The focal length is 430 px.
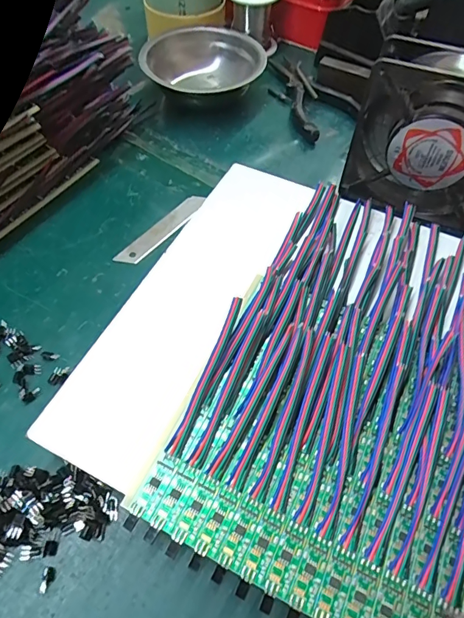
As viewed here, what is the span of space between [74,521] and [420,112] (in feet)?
1.152

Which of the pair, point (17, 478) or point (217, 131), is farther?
point (217, 131)

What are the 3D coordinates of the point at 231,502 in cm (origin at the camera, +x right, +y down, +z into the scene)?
(0.0, 9.7, 21.4)

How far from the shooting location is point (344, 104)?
45.2 cm

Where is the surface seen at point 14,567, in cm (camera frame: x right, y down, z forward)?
(-11.5, 13.7, 22.6)

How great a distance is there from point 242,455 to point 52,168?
308 millimetres

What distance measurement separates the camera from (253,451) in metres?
0.228

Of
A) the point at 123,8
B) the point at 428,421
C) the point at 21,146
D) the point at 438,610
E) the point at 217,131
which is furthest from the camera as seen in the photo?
the point at 123,8

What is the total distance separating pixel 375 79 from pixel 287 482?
273mm

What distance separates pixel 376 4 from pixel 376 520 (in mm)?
474

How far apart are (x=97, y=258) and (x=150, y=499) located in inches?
7.81

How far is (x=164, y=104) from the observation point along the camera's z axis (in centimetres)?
45.2

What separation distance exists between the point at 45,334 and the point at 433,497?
26.2cm

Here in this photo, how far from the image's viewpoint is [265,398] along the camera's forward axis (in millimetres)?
244

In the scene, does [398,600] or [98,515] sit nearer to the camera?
[398,600]

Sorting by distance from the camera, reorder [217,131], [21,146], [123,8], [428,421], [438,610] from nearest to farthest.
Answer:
[438,610], [428,421], [21,146], [217,131], [123,8]

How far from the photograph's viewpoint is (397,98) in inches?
12.01

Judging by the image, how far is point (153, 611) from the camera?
0.217 meters

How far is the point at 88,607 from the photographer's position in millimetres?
217

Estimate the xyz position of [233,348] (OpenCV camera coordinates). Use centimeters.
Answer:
(0.1, 2.4, 25.7)

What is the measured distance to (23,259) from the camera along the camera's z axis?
13.33 inches

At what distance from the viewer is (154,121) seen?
43.8 cm

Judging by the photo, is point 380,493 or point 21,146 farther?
point 21,146
